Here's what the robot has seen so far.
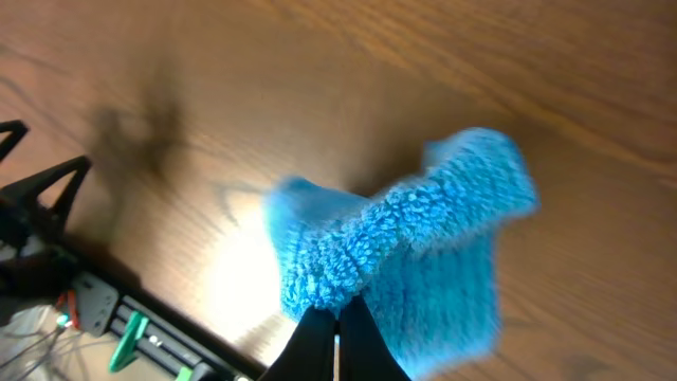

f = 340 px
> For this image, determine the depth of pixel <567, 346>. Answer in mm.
342mm
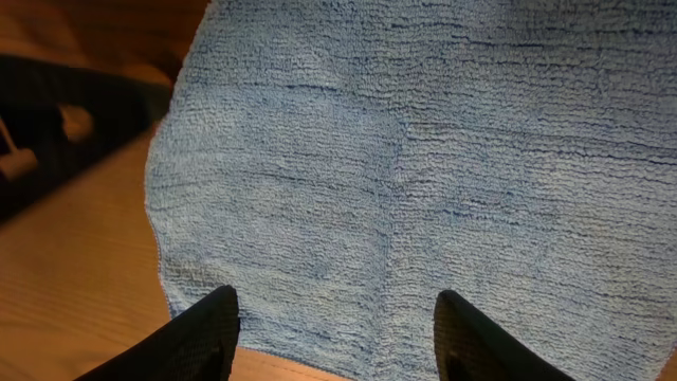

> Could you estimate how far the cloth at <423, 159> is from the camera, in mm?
175mm
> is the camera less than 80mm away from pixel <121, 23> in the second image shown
nope
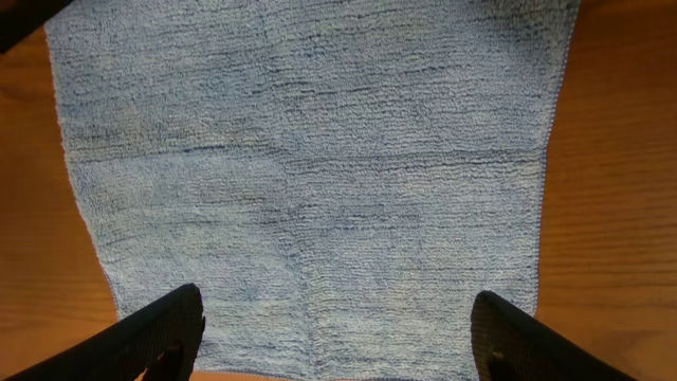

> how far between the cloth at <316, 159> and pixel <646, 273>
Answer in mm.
200mm
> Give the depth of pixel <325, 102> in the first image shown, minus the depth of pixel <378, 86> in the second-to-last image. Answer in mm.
221mm
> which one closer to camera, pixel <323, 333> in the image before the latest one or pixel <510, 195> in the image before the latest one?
pixel <510, 195> in the image before the latest one
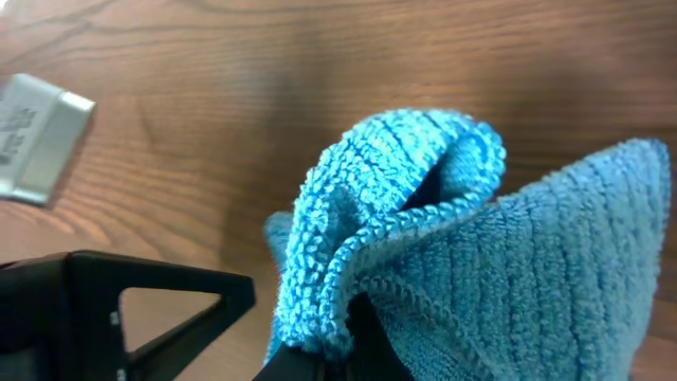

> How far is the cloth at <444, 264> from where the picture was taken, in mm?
115mm
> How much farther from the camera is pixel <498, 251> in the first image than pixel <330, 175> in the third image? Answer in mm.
149mm
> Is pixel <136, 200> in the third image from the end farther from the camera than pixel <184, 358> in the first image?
nope
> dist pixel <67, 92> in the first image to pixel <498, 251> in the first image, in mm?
579mm
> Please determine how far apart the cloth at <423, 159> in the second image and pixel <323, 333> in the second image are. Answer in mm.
132mm
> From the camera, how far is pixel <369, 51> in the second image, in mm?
165mm
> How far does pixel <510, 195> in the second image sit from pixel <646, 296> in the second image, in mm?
84mm
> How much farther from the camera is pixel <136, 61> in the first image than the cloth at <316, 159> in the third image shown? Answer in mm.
236mm
